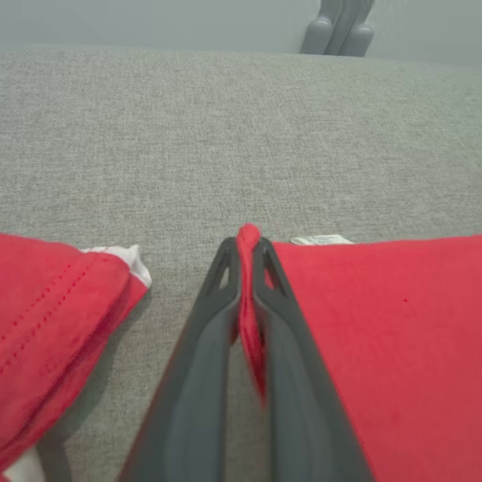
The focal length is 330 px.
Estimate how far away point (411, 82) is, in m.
0.253
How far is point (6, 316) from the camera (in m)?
0.086
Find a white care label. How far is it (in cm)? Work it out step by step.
Pixel: (324, 239)
Endpoints: (290, 242), (347, 239)
Size in pixels = √((347 − 290)² + (242 − 239)²) = 57 px
Actual size ≈ 2.9 cm
Distance = focal length × actual size ÷ size in pixels = 330 × 2.9 ÷ 57 = 16.8 cm
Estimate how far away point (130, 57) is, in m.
0.221
